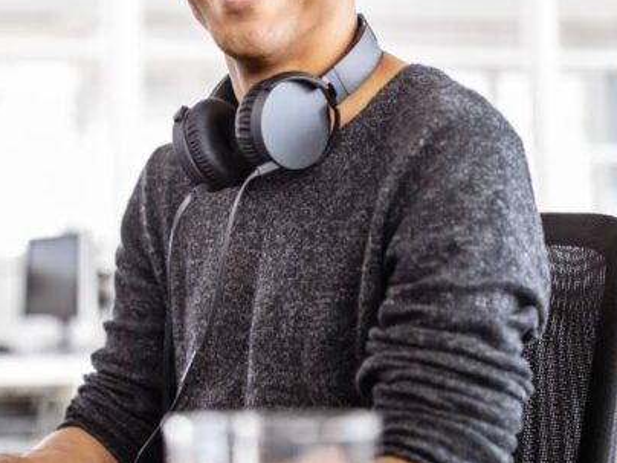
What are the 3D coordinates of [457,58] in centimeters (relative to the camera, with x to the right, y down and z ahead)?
(74, -87, 733)

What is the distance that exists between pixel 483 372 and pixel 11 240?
592 cm

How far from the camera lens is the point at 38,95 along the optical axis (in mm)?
10974

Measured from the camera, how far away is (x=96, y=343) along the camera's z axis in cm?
571

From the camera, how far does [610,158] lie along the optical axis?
740 cm

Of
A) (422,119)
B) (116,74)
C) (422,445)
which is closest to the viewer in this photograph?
(422,445)

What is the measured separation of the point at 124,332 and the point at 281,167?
12.2 inches

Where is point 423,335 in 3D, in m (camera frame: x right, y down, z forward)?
(0.08, 0.07, 1.04)

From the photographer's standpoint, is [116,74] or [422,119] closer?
[422,119]

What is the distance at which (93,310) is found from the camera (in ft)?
19.8

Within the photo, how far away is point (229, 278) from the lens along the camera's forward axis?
1.31 m

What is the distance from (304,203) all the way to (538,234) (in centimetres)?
22

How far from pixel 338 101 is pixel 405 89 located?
0.20 ft

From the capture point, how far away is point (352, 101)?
4.35 feet

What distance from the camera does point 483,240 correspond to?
3.56ft

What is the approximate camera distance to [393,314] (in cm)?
108

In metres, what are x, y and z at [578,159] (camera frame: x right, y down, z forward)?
(1.34, -0.36, 7.40)

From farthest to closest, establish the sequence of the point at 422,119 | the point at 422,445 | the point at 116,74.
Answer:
the point at 116,74, the point at 422,119, the point at 422,445

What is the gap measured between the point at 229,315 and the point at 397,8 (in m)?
11.5

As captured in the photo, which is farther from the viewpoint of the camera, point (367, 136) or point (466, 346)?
point (367, 136)

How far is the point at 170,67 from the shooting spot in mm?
12048

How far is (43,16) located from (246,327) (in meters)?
10.9
